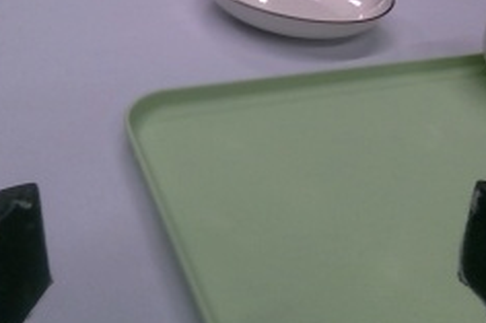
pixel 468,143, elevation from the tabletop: 0.000 m
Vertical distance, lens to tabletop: 0.173 m
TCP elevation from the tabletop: 0.092 m
